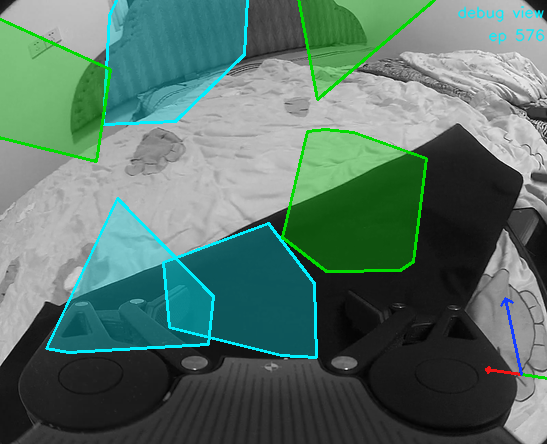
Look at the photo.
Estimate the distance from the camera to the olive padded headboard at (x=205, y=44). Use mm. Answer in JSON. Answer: {"result_mm": 1033}
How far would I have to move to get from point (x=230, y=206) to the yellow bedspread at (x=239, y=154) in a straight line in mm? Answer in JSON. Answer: {"result_mm": 102}
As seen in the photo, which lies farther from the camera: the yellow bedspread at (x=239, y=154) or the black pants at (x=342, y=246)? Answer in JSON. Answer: {"result": "yellow bedspread"}
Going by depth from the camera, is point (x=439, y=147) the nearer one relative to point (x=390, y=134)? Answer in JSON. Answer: {"result": true}
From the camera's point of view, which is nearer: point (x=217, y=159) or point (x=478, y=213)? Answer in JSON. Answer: {"result": "point (x=478, y=213)"}
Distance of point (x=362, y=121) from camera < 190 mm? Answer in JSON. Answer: {"result": false}
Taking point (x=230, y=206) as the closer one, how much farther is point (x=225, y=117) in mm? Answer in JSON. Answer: {"result_mm": 180}
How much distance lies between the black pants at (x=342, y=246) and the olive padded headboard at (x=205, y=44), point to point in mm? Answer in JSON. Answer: {"result_mm": 1344}
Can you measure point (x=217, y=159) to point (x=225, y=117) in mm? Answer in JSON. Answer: {"result_mm": 158}
